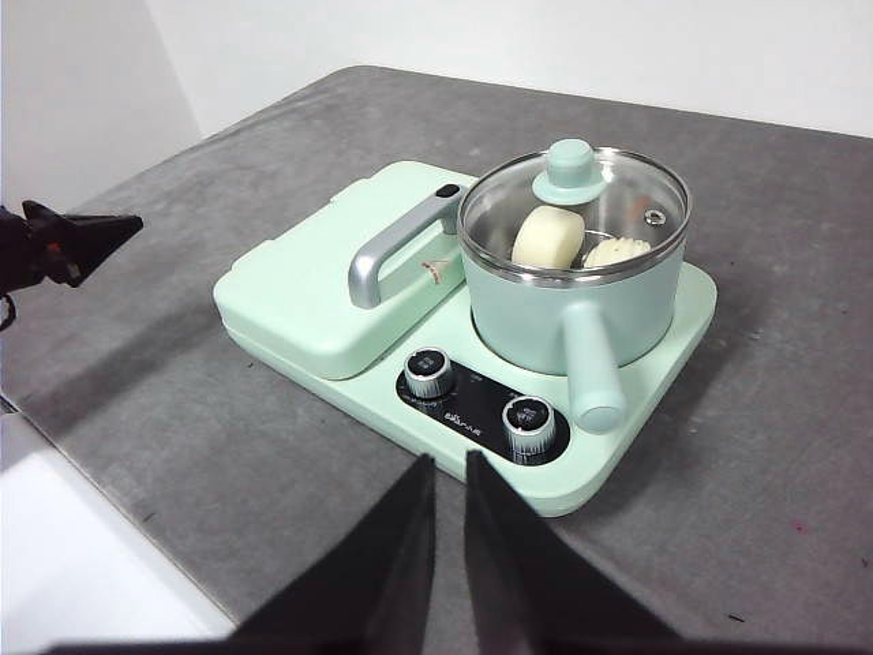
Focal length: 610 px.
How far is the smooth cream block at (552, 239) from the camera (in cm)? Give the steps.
True size ≈ 4.7 cm
Edge pixels: (518, 231), (580, 246)
Size in pixels = √((580 - 518)² + (246 - 231)²) = 64 px
Distance = focal length · true size / size in pixels = 610 · 4.7 / 64 = 44.8 cm
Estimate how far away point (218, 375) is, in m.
0.564
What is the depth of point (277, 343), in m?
0.475
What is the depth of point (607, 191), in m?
0.449
